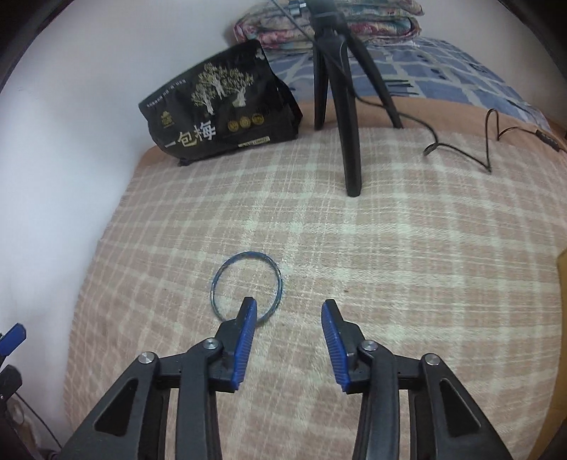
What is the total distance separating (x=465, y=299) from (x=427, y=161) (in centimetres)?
14.5

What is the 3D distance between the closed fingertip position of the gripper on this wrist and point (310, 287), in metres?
0.041

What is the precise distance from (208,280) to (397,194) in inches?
7.74

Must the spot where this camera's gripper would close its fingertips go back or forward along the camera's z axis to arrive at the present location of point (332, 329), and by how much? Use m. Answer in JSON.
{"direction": "back", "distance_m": 0.036}

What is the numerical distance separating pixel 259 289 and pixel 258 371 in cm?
6.8

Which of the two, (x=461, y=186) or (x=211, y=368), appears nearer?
(x=211, y=368)

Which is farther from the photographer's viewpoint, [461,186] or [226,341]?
[461,186]

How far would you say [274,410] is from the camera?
12.6cm

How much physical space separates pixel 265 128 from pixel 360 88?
246 millimetres

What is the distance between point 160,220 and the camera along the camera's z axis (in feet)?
0.921

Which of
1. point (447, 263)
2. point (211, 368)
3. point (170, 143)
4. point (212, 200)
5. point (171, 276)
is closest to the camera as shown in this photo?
point (211, 368)

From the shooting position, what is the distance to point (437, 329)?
0.116 meters

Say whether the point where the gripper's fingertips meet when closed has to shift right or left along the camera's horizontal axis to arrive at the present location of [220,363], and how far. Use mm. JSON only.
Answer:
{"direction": "left", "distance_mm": 25}

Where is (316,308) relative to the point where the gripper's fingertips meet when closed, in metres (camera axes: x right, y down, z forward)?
(0.022, 0.010, 0.027)

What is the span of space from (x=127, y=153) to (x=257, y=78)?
39.5cm

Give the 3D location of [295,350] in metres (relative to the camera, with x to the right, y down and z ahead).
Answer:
(0.007, 0.076, 0.146)

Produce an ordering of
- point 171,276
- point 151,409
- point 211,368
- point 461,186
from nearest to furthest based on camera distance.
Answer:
point 151,409 → point 211,368 → point 461,186 → point 171,276

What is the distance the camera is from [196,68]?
7.62 inches

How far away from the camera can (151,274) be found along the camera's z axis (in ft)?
0.768

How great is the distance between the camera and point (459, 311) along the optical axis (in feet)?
0.377

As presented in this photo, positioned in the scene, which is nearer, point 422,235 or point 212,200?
point 422,235

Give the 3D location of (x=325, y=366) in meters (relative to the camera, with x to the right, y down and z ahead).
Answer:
(0.028, 0.084, 0.133)

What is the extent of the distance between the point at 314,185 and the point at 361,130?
10.9cm

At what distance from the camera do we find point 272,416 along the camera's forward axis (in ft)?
0.407

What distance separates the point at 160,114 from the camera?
25.9cm

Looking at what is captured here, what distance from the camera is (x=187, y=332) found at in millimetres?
181

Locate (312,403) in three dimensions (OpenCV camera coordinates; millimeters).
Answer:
(19, 109, 122)
